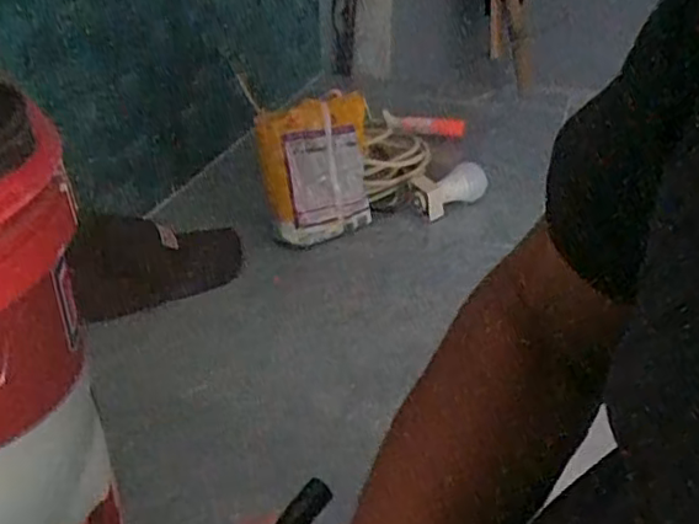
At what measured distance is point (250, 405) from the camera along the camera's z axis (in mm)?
776

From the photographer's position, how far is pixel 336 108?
1.086 m

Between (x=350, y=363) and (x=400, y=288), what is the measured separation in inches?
7.91

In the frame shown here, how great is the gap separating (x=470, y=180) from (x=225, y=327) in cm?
53.4

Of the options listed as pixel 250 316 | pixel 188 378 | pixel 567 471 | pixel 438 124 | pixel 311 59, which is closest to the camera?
pixel 567 471

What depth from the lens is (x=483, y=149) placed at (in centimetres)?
145.0

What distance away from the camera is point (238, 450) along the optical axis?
2.483 ft

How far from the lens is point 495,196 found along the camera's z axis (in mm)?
1202

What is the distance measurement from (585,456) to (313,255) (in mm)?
691

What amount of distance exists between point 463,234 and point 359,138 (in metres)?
0.229

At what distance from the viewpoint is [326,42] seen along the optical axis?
2.076m

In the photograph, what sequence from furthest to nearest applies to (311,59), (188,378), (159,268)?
(311,59) > (159,268) > (188,378)

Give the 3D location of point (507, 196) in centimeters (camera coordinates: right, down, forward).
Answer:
(26.8, -11.1, 120.6)

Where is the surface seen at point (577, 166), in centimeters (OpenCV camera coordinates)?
(11.3, -4.7, 35.4)

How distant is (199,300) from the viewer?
3.026 feet

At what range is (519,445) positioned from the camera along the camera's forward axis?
405 mm

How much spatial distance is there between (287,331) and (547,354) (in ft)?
1.722

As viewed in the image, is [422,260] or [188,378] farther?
[422,260]

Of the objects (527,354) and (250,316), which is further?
(250,316)

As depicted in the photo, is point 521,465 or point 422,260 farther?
point 422,260

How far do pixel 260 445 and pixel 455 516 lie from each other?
40.3 centimetres

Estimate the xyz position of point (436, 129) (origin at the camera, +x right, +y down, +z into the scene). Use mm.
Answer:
(180, -274, 1478)

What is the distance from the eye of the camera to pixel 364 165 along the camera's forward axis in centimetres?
113.8
